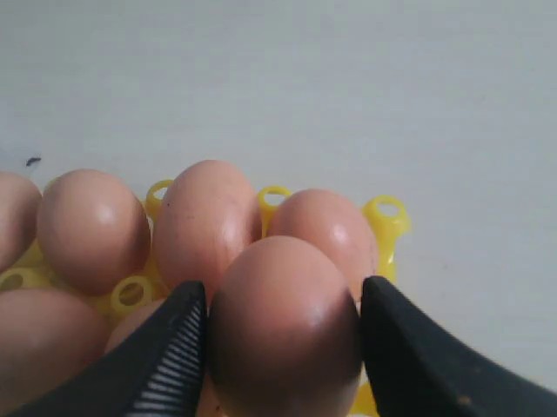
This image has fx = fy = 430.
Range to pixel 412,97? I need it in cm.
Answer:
28.1 centimeters
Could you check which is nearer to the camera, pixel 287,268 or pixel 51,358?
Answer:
Pixel 287,268
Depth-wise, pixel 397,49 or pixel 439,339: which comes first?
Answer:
Pixel 439,339
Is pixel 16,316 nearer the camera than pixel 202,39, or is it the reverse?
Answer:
Pixel 16,316
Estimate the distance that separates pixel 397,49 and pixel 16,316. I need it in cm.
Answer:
27.9 centimeters
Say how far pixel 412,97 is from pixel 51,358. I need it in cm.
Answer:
24.4 centimeters
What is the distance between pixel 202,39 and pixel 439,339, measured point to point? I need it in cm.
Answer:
29.2 centimeters
